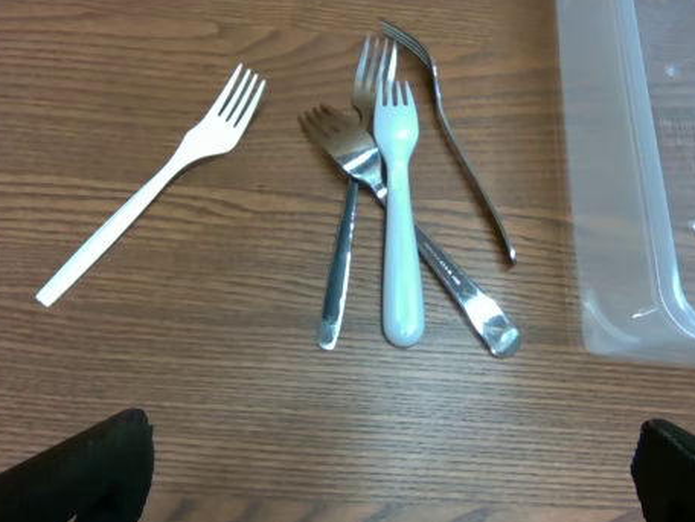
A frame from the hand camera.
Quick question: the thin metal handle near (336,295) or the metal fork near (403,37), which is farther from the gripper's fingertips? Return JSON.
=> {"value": "metal fork"}
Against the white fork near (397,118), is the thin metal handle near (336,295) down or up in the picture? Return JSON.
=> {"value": "down"}
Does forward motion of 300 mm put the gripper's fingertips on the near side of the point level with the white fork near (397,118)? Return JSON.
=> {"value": false}
